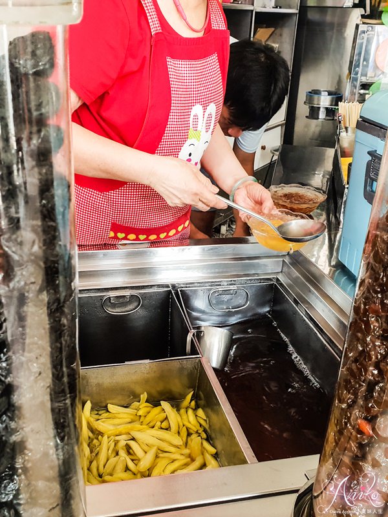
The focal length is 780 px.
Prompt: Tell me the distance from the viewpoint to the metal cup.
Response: roughly 147 cm

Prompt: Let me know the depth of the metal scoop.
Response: roughly 157 cm

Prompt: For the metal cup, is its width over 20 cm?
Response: no

